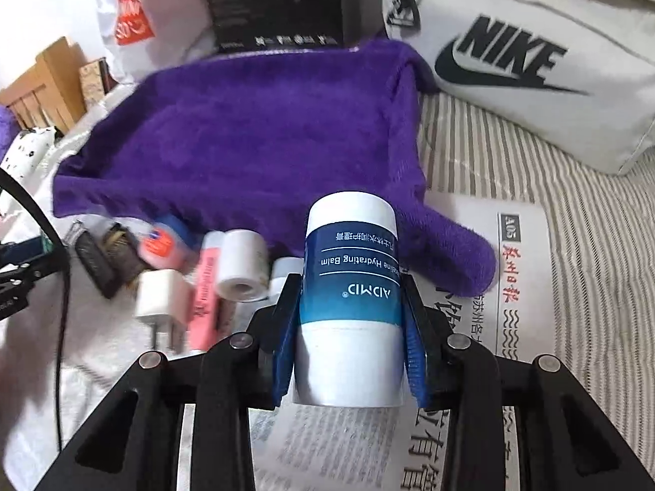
### The white-and-blue cylindrical balm bottle less wide than 70 millimeters? True or false?
True.

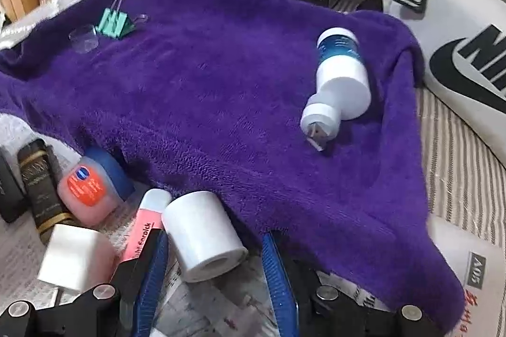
### The white roll @ x=207, y=245 less wide than 60 millimeters? True or false?
True.

